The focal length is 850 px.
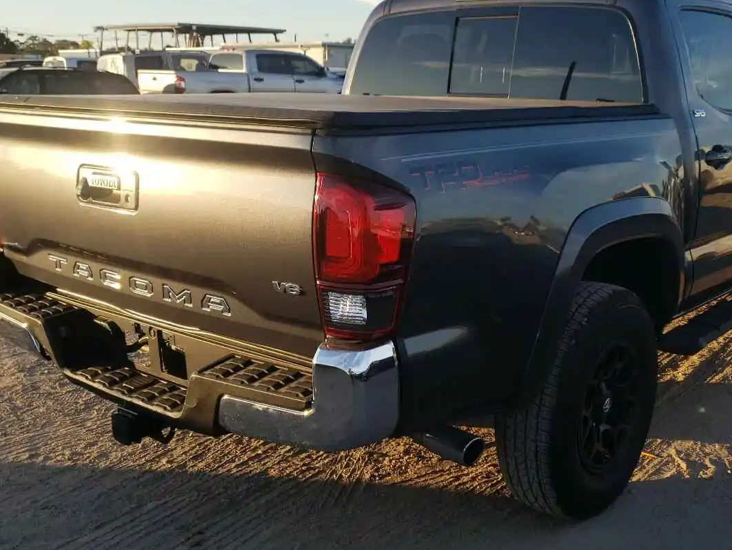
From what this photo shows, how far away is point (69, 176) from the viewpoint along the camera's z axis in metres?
3.02

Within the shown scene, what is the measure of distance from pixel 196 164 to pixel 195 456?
1.69 m

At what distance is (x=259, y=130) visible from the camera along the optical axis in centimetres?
239

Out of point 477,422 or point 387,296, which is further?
point 477,422

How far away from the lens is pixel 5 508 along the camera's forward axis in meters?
3.36

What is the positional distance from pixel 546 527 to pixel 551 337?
87cm

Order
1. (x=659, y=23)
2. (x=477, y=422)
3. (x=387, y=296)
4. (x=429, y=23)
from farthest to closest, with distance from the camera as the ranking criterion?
1. (x=429, y=23)
2. (x=659, y=23)
3. (x=477, y=422)
4. (x=387, y=296)

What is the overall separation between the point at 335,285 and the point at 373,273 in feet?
0.37

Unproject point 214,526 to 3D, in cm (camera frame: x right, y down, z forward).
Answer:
(-57, 96, 323)

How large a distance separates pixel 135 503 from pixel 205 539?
416 millimetres

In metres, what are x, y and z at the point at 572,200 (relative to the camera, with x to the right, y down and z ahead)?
(0.70, -0.25, 2.84)

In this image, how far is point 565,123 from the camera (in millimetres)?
2900

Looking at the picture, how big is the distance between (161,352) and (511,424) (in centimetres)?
125

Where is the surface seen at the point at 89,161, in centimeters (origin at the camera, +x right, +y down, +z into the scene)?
(-94, -38, 293)

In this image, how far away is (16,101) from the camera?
129 inches

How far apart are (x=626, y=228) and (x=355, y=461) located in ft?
5.10

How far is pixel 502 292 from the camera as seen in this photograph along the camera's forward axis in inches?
104

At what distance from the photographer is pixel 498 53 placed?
4.12 m

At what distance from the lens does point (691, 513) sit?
10.8ft

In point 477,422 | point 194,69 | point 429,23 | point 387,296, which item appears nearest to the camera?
point 387,296

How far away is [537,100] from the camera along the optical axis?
3898mm

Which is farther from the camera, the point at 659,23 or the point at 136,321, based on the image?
the point at 659,23
